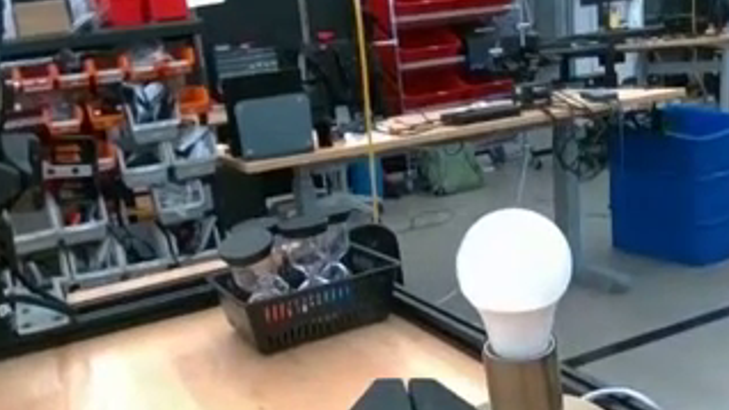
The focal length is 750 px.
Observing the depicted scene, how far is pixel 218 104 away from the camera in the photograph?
2462mm

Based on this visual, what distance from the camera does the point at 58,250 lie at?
2.24m

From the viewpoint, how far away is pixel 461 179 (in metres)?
5.11

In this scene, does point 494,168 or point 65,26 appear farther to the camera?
point 494,168

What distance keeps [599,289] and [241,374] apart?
2.73m

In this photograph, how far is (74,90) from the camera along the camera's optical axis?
87.29 inches

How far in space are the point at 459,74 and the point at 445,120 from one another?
102.38 inches

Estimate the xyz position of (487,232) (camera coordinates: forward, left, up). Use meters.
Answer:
(0.383, -0.062, -0.015)

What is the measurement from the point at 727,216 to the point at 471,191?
1.95 metres

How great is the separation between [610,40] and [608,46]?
0.05 meters

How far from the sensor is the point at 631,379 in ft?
7.55

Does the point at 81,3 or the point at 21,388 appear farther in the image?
the point at 81,3

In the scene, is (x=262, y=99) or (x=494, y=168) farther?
(x=494, y=168)

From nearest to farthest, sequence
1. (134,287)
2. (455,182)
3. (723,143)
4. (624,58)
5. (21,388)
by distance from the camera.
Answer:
(21,388)
(134,287)
(723,143)
(455,182)
(624,58)

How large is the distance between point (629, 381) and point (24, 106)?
2.03 m

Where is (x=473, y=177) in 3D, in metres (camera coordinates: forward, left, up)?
(5.138, -0.734, 0.175)

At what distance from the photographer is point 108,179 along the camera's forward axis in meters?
2.32

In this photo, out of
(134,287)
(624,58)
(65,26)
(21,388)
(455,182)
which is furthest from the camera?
(624,58)

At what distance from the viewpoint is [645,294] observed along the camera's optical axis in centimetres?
299.0

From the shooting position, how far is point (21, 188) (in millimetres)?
512

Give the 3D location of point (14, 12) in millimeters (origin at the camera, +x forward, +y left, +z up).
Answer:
(2163, 1020, 557)

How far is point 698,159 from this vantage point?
3.07 metres

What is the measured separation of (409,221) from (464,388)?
3.80 m
